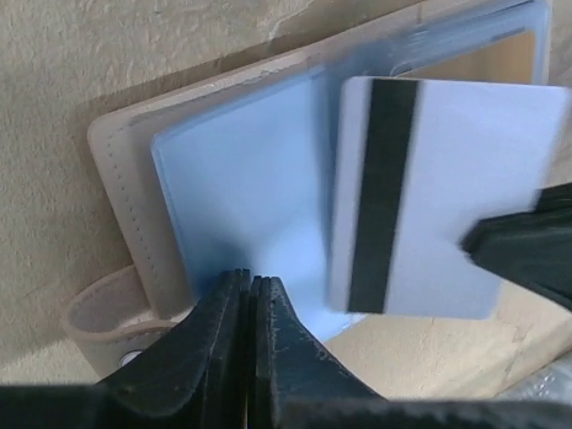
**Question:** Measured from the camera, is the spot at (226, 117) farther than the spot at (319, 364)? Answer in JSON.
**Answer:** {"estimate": true}

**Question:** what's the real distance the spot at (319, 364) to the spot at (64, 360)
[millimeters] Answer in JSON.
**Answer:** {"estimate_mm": 87}

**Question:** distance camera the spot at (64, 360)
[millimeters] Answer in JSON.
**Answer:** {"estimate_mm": 140}

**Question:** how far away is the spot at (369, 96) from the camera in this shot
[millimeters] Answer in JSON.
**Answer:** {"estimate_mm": 134}

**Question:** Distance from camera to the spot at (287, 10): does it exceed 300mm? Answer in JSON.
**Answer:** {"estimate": false}

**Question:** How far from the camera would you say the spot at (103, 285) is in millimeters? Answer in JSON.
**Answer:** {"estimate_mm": 137}

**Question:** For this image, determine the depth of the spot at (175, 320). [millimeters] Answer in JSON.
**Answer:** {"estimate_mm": 149}

